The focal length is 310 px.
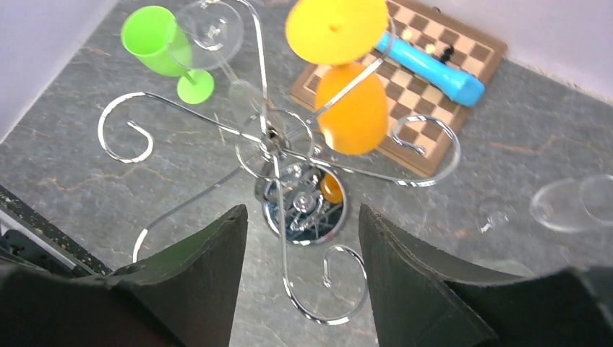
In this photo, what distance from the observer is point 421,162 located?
0.520 m

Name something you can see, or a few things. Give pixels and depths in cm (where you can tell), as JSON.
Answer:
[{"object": "blue cylinder", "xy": [430, 69], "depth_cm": 52.1}, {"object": "clear wine glass", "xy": [212, 25]}, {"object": "chessboard", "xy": [431, 89], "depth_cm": 54.6}]

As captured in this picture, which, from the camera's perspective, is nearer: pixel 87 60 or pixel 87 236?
pixel 87 236

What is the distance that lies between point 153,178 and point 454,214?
21.05 inches

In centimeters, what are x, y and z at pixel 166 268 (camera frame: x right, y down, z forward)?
(-3.3, 2.2, 7.4)

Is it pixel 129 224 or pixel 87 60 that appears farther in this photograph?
pixel 87 60

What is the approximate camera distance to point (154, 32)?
1.597 ft

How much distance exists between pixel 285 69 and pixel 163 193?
1.071 feet

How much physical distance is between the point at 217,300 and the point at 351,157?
0.476 metres

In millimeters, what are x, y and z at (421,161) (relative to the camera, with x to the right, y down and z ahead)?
(194, -22, 520)

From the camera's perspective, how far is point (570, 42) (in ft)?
1.680

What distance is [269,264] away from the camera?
522mm

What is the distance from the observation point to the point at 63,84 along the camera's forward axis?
639 mm

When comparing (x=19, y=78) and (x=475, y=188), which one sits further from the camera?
(x=19, y=78)

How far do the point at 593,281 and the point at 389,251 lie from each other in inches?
2.43

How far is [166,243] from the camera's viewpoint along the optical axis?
0.543 meters

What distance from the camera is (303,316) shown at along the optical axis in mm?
499

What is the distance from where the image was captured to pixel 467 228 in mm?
512
